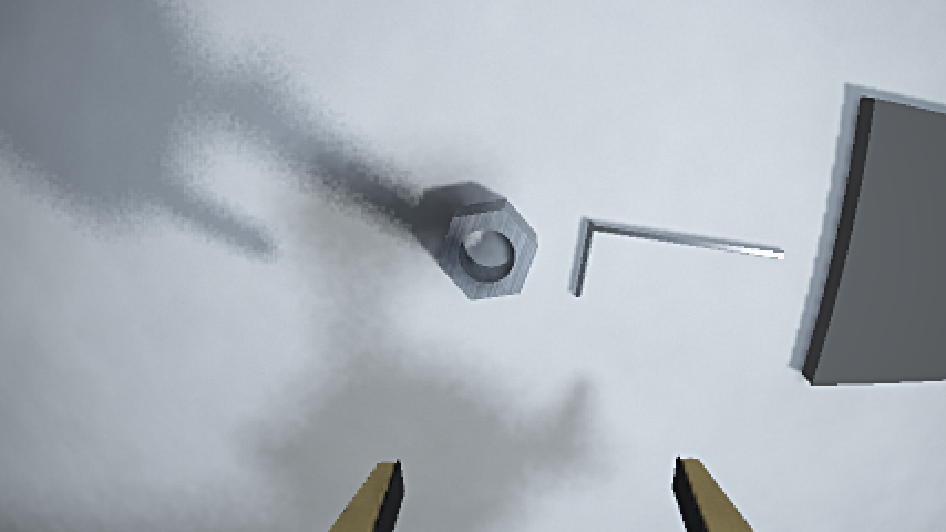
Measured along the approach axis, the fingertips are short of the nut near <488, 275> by 0.064 m.
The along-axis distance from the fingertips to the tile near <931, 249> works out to 0.063 m.
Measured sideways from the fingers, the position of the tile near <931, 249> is 0.138 m right.
